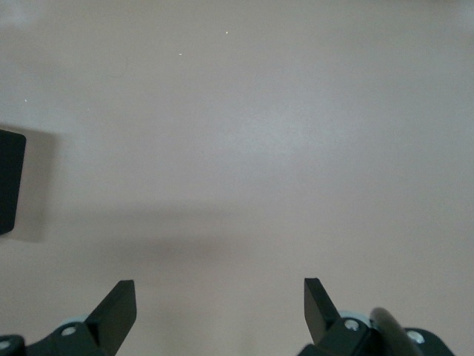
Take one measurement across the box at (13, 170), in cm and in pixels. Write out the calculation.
Actual size ≈ 21.7 cm
Edges: (13, 132), (13, 228)
Apparent size = 228 − 132 = 96 px
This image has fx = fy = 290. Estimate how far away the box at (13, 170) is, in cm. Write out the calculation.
Distance = focal length × actual size ÷ apparent size = 290 × 21.7 ÷ 96 = 65.6 cm
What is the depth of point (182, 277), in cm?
66.2
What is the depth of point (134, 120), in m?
0.645
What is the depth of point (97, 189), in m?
0.651
